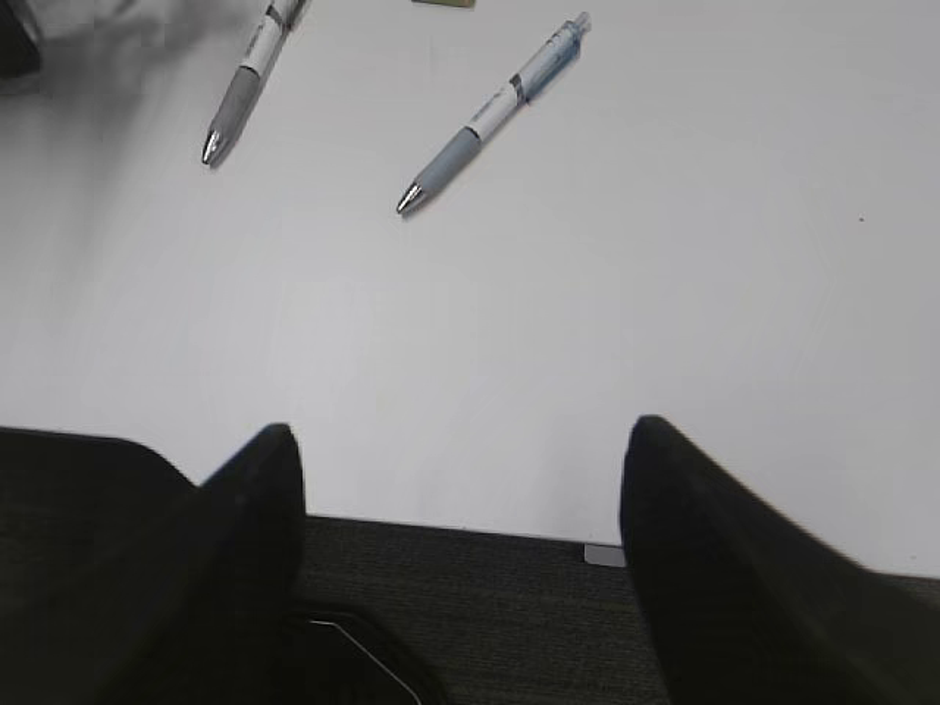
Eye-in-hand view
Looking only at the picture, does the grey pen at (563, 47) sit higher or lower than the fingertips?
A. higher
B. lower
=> A
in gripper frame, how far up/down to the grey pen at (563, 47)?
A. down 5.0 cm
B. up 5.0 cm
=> B
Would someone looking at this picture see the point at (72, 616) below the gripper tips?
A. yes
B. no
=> A
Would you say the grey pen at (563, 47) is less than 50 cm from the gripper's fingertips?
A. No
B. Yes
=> B
